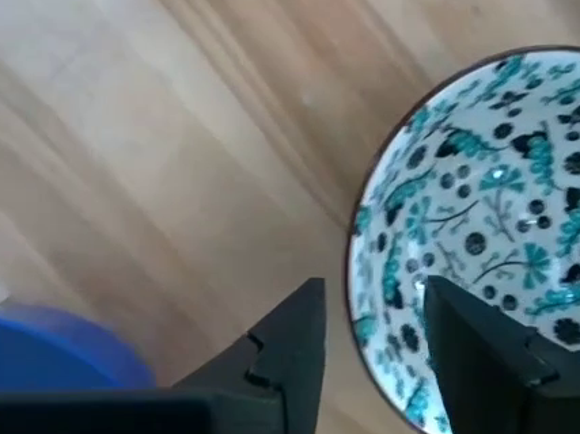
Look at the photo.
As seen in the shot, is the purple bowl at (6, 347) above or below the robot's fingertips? The purple bowl at (6, 347) appears below the robot's fingertips in the shot.
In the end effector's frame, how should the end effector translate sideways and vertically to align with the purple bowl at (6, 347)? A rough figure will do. Move 12 centimetres to the left and 4 centimetres down.
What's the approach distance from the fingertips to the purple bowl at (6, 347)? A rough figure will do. Close to 3 centimetres.
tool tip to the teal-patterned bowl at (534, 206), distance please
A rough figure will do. I'd put it at 10 centimetres.
